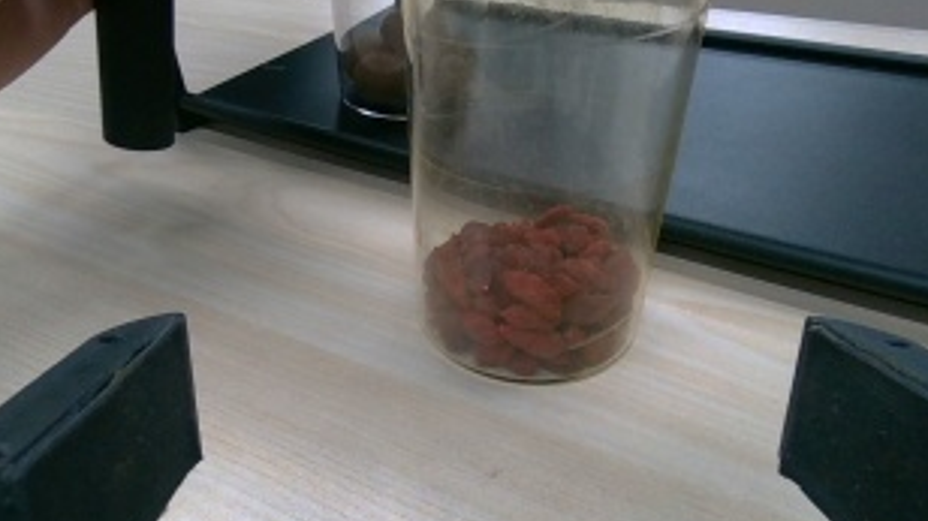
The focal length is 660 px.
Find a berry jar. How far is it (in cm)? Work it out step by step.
Pixel: (537, 161)
Edges: (411, 158), (673, 158)
Apparent size = 673 − 411 = 262 px
Real size ≈ 6.1 cm
Depth = focal length × real size ÷ apparent size = 660 × 6.1 ÷ 262 = 15.4 cm
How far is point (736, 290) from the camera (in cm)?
20.3
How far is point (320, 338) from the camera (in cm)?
19.1
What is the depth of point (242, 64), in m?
0.378
